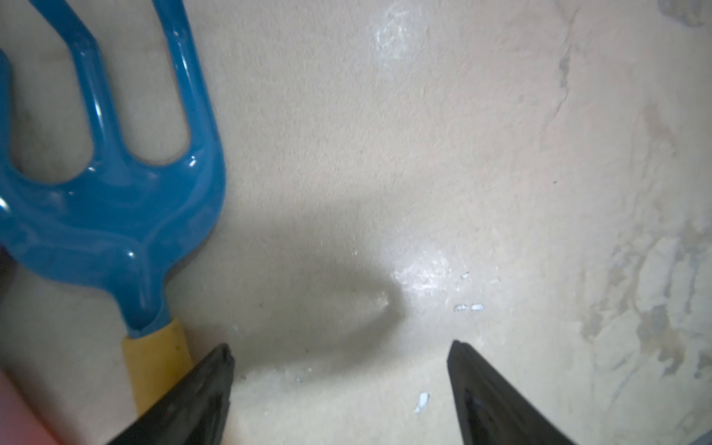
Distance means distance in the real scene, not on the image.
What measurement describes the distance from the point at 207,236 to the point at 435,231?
0.314ft

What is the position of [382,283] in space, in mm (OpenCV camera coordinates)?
(16, 28, 111)

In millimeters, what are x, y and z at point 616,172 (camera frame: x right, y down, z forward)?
(141, -21, 129)

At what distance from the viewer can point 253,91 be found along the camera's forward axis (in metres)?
0.095

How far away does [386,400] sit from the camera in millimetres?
116

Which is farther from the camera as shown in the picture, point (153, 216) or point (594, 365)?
point (594, 365)

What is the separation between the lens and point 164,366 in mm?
83

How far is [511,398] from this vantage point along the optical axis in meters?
0.068

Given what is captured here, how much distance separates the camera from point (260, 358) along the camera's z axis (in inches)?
4.09

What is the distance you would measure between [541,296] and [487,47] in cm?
11.7

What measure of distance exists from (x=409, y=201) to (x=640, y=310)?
0.502 feet

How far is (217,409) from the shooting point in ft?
0.279

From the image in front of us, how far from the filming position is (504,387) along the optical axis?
0.071 metres

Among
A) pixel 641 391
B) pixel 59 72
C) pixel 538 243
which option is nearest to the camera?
pixel 59 72

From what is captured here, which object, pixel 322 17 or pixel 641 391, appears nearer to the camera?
pixel 322 17

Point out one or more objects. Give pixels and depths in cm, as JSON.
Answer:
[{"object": "yellow handle", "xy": [156, 363], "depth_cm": 8.2}]

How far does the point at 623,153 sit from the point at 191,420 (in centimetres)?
21.4

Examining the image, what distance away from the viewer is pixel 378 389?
0.378 ft
